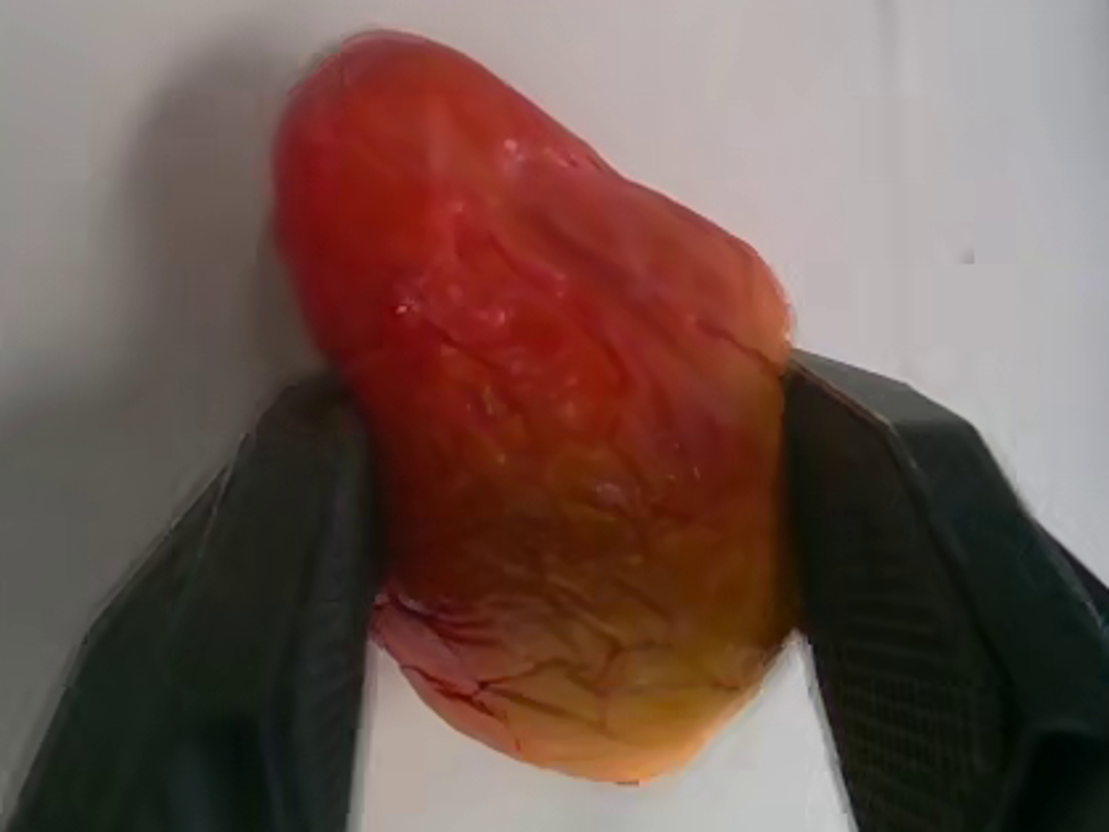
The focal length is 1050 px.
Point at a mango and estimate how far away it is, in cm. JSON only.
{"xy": [550, 423], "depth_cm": 8.0}
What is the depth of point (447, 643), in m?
0.085
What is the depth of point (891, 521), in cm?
7.1
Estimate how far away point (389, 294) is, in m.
0.080
